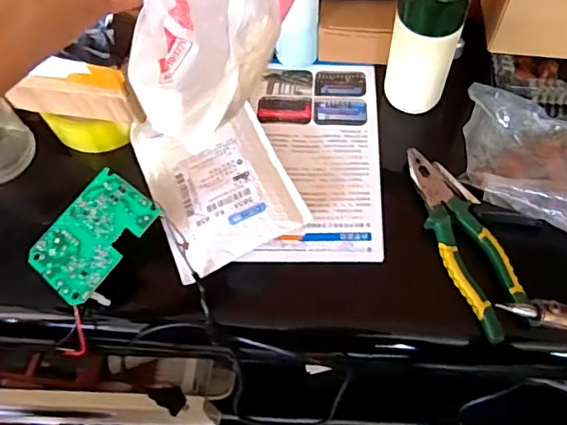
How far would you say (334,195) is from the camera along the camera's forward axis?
52.0cm

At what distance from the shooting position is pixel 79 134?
0.551m

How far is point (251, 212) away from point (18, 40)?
269mm

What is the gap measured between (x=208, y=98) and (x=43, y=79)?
20.7 cm

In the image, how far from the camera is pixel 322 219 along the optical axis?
0.508m

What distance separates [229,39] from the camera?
0.323 meters

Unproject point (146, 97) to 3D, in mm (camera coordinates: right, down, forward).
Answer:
(-86, -76, 340)

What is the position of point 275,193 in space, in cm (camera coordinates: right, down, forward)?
(-0.4, -2.2, 50.4)

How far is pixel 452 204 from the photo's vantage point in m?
0.493

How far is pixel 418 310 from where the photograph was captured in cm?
68.8

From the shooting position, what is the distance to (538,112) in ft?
1.643

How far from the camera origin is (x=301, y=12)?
536mm

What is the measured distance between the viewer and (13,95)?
52.3 cm

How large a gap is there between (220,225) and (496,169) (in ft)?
0.913

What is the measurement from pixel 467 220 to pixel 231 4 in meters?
0.304

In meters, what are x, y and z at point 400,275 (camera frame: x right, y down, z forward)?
(0.161, 0.080, 0.703)

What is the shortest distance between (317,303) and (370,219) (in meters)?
0.281

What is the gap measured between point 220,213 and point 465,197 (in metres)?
0.237
